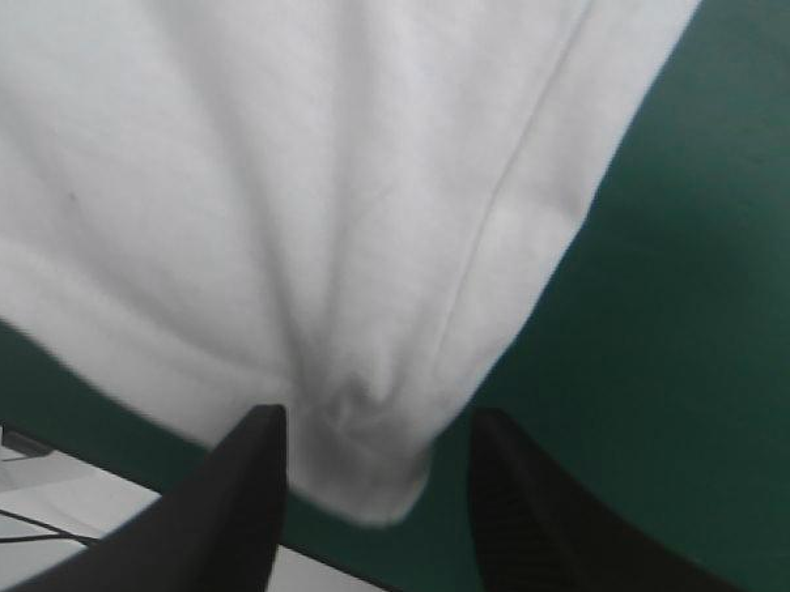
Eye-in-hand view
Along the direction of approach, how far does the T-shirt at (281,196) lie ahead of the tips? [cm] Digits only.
1.2

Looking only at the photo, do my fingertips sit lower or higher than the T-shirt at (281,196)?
lower

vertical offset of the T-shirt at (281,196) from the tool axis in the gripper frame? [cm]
up 4.7

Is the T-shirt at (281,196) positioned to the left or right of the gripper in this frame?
left

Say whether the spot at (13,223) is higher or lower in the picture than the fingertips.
higher

